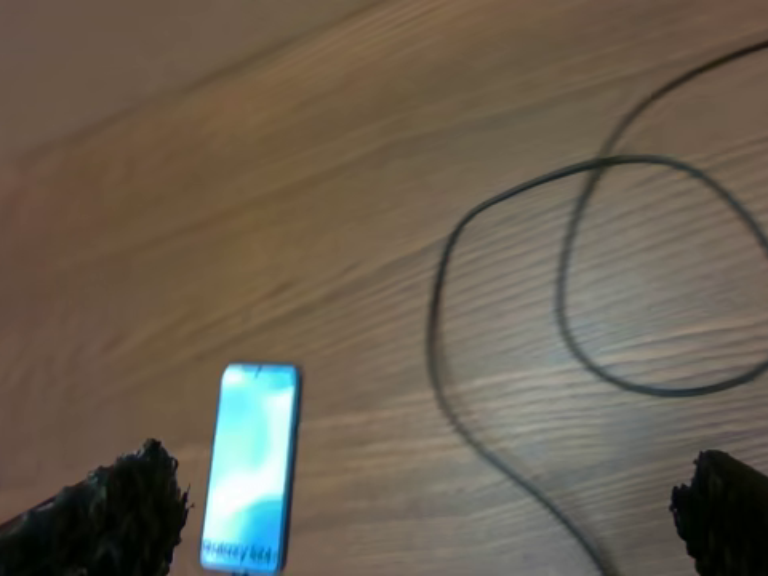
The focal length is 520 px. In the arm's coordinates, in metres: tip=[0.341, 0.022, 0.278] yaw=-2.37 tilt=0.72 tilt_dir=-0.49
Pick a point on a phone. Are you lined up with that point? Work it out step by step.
Phone: at (245, 530)
Where the gripper would land if it went straight down: (550, 432)
Gap right in the picture ≈ -0.239 m
Gap up in the picture ≈ -0.078 m
Picture right, in the arm's axes = (cos(yaw), sin(yaw)) = (cos(-2.37), sin(-2.37)) = (-0.717, -0.697)
Picture up, in the arm's axes = (-sin(yaw), cos(yaw)) = (0.697, -0.717)
Move = gap right × picture right + gap up × picture up = -0.239 × (-0.717, -0.697) + (-0.078) × (0.697, -0.717) = (0.117, 0.223) m
Goal = tip + move = (0.341, 0.022) + (0.117, 0.223) = (0.458, 0.245) m
Length of the move = √(0.117² + 0.223²) = 0.252 m
Lined up (within 0.02 m)? 0.252 ≥ 0.02, so no
